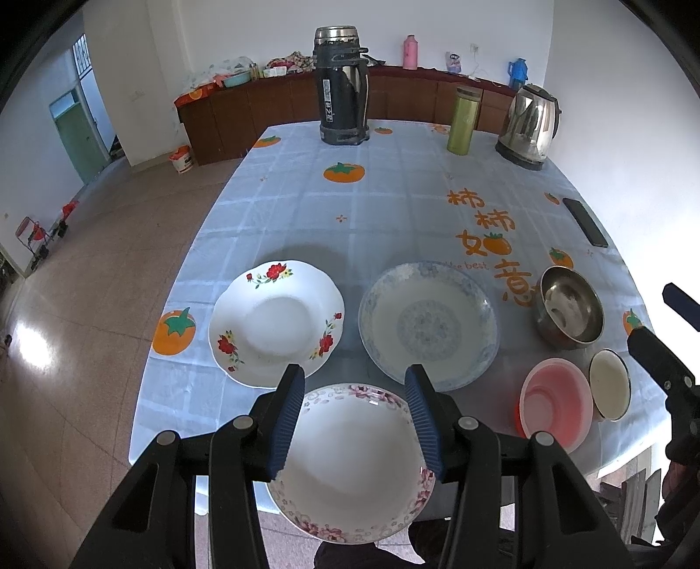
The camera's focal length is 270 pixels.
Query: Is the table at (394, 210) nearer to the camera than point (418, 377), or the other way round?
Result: Point (418, 377)
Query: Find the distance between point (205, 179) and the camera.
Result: 2140 mm
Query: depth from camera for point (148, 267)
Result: 1560 mm
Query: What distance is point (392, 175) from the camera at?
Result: 528 mm
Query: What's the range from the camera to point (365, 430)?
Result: 268 mm
